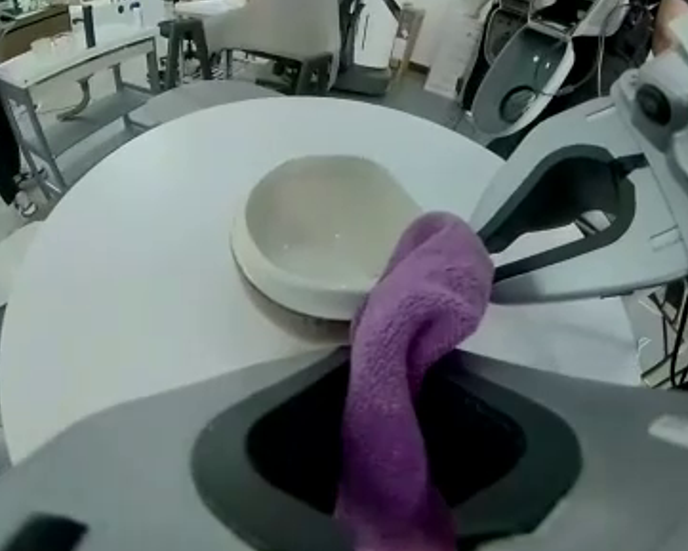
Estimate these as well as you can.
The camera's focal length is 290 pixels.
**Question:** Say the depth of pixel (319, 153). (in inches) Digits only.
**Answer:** 10.9

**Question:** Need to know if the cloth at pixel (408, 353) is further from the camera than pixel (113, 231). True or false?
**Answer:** false

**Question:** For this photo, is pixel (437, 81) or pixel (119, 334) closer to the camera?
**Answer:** pixel (119, 334)

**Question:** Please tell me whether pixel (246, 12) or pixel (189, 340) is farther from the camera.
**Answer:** pixel (246, 12)

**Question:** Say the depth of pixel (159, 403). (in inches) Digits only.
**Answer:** 5.7

